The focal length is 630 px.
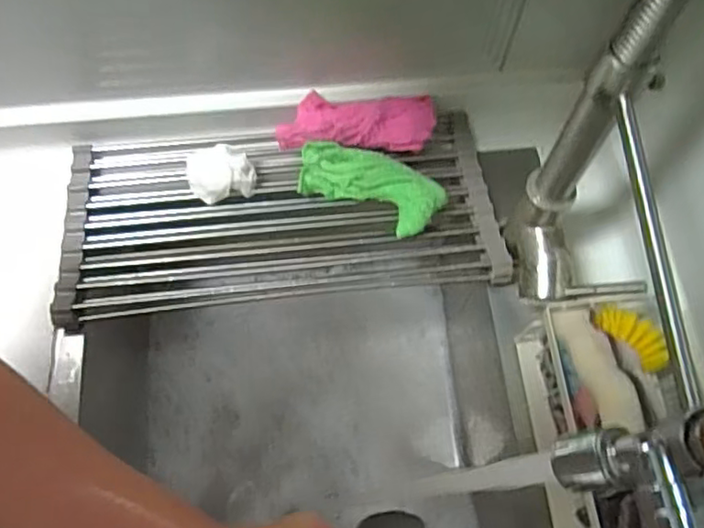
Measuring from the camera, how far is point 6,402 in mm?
353

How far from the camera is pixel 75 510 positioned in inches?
14.35

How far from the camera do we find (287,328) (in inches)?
27.59

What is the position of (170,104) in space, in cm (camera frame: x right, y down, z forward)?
(-16.2, -14.3, 56.3)

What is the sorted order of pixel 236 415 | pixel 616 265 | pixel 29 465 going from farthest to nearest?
pixel 236 415
pixel 616 265
pixel 29 465

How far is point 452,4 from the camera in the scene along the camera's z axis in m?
0.567

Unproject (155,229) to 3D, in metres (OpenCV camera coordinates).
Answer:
(-0.174, -0.030, 0.555)

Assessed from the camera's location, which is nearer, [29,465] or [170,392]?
[29,465]

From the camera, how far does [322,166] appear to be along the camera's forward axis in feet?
1.792

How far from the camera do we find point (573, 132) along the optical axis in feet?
1.331

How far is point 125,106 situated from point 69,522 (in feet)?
1.157

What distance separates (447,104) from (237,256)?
24.0cm

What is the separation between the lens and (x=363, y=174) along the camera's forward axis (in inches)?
21.12

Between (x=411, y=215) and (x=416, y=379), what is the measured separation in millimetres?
238

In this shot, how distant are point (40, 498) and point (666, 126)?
19.73 inches

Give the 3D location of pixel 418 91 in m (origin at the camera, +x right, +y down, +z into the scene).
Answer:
(0.061, -0.159, 0.577)

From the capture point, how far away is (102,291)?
20.76 inches

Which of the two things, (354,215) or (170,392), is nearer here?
(354,215)

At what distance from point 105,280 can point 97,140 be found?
5.31 inches

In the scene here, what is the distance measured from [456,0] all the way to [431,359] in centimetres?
37.2

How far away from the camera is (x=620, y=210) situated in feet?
1.832

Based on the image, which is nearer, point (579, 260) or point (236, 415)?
point (579, 260)

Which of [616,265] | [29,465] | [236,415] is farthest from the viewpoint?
[236,415]
